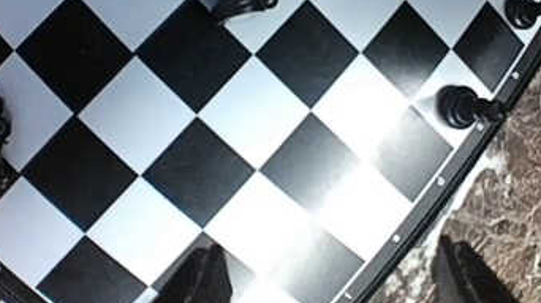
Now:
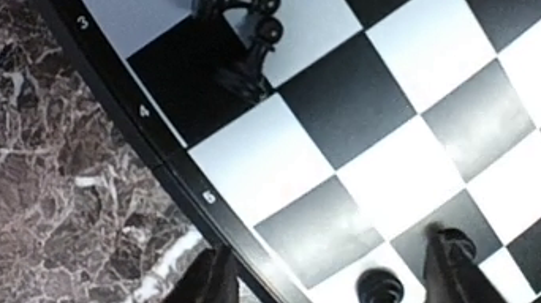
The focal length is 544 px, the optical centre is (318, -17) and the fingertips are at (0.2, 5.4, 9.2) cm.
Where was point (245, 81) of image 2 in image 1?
out of view
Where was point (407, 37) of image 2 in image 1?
[113, 113]
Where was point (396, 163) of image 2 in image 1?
[133, 218]
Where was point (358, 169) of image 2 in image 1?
[102, 228]
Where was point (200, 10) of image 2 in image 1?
out of view
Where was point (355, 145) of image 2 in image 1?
[94, 209]
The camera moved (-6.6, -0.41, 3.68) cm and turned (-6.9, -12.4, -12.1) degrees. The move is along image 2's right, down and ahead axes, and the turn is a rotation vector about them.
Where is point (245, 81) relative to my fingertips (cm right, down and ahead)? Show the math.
Same point in image 1: out of view, so can't triangulate
Estimated depth ≈ 14.2 cm
Right of the camera = (x − centre x) × depth ÷ focal length = (245 − 318) × 14.2 ÷ 544 = -1.9 cm
Down from the camera = (y − centre y) × depth ÷ focal length = (81 − (-17)) × 14.2 ÷ 544 = 2.6 cm
Offset = (right, down, depth) − fingertips = (-1.9, 2.6, 14.2) − (0.2, 5.4, 9.2) = (-2.1, -2.8, 5.0) cm
Between the fingers? no
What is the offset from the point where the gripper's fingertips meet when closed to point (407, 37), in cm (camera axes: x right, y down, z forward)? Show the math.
Same point in image 1: (113, 113)
Lens distortion: too large to triangulate
Estimated depth ≈ 16.2 cm
Right of the camera = (x − centre x) × depth ÷ focal length = (407 − 318) × 16.2 ÷ 544 = 2.7 cm
Down from the camera = (y − centre y) × depth ÷ focal length = (37 − (-17)) × 16.2 ÷ 544 = 1.6 cm
Offset = (right, down, depth) − fingertips = (2.7, 1.6, 16.2) − (0.2, 5.4, 9.2) = (2.5, -3.8, 7.0) cm
Between the fingers? no
